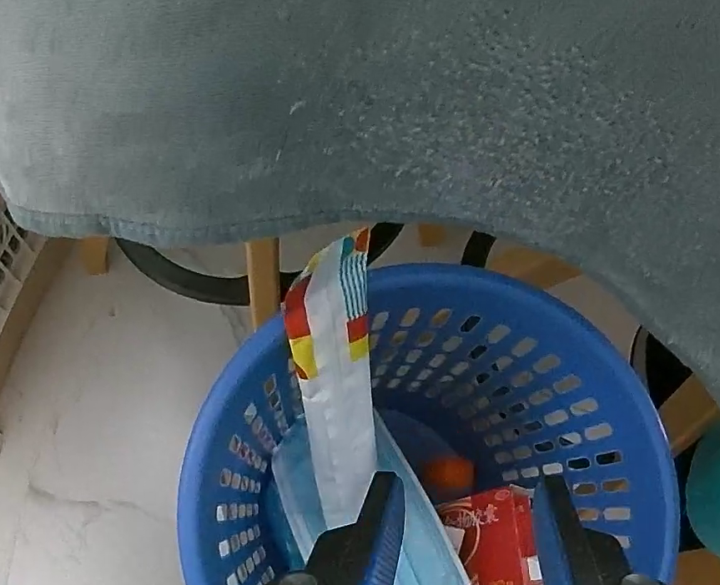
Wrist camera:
Find the depth of the red box at (494, 542). Answer in a sentence.
Along the camera's viewing axis, the red box at (494, 542) is 30.5 cm out.
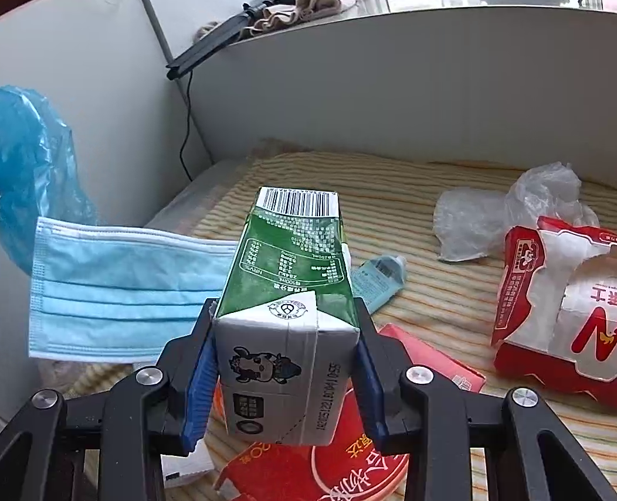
Find the depth of the milk carton at (285, 312). Answer in a sentence.
Along the camera's viewing axis, the milk carton at (285, 312) is 9.6 cm out.
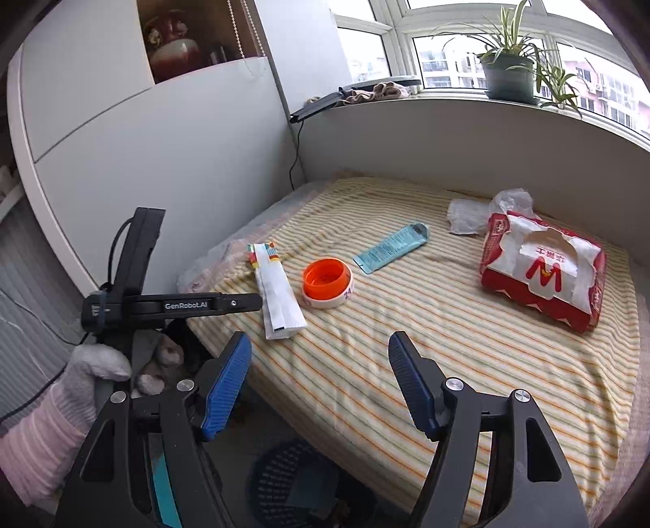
Find the depth of the surface at (291, 407). Answer in a sentence.
Along the camera's viewing axis, the surface at (291, 407) is 18.7 cm out.
